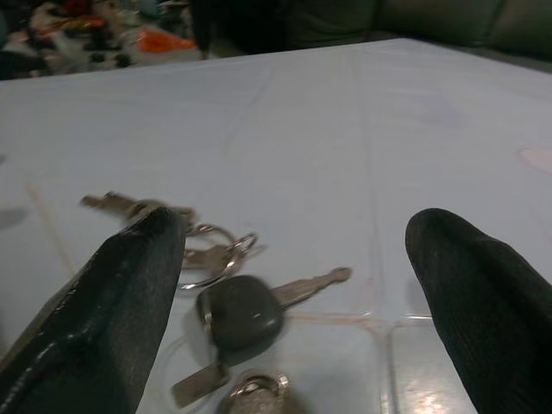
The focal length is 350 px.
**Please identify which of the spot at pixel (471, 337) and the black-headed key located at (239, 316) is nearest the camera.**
spot at pixel (471, 337)

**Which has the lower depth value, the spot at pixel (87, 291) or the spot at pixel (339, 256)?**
spot at pixel (87, 291)

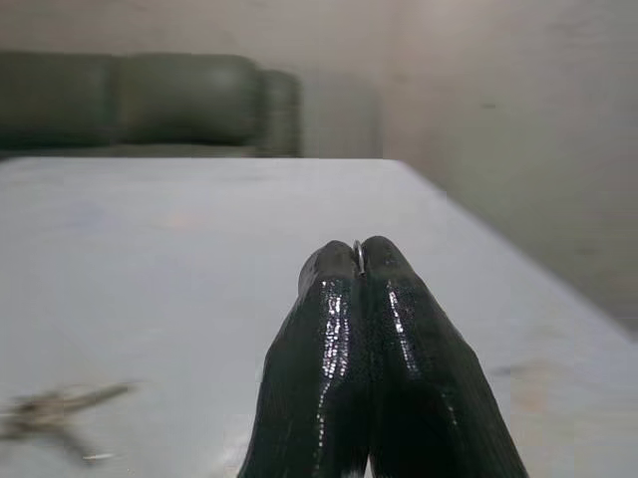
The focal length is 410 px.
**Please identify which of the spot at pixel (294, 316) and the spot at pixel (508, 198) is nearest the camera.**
spot at pixel (294, 316)

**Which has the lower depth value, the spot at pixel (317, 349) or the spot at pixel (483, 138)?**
spot at pixel (317, 349)

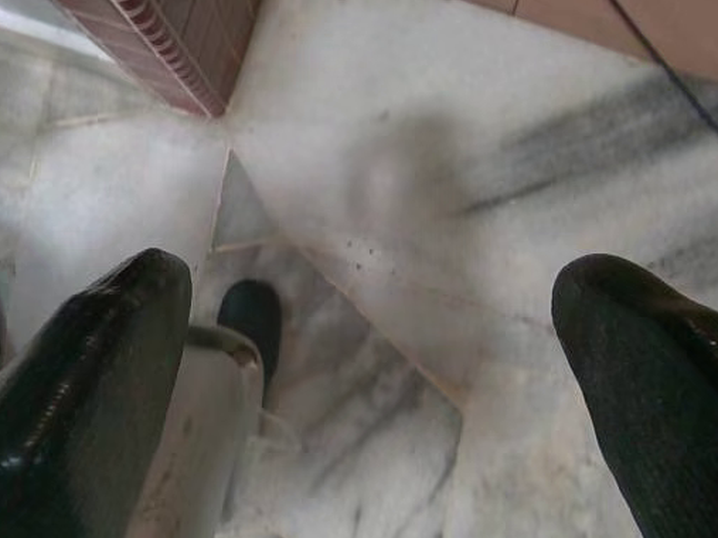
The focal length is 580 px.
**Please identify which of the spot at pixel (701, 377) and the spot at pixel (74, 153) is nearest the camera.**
spot at pixel (701, 377)

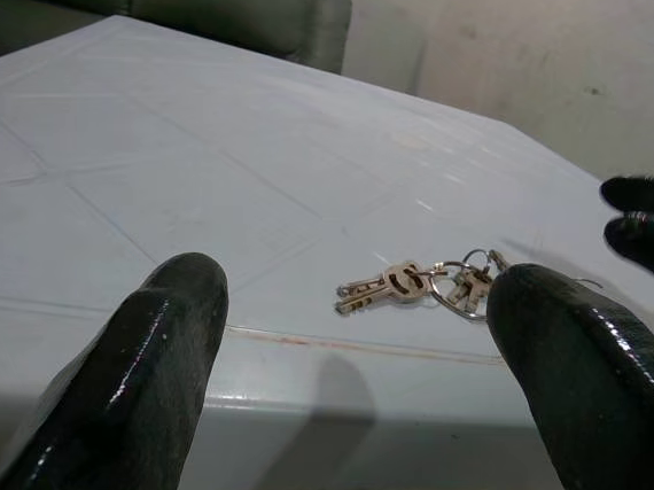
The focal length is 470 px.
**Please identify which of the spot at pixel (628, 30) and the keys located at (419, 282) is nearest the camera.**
keys located at (419, 282)

